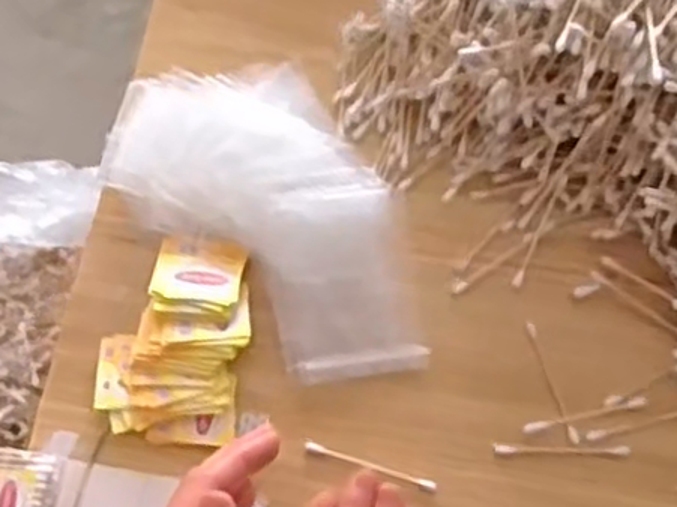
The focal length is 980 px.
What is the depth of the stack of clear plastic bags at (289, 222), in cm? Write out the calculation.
Edges: (138, 80), (425, 362)
Physical size ≈ 21.5 cm
Apparent size = sqrt((425 - 138)^2 + (362 - 80)^2) = 402 px
Distance = focal length * physical size / apparent size = 980 * 21.5 / 402 = 52.4 cm
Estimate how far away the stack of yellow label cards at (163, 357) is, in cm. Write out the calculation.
Edges: (172, 240), (172, 445)
Physical size ≈ 10.6 cm
Apparent size = 445 - 240 = 205 px
Distance = focal length * physical size / apparent size = 980 * 10.6 / 205 = 50.7 cm
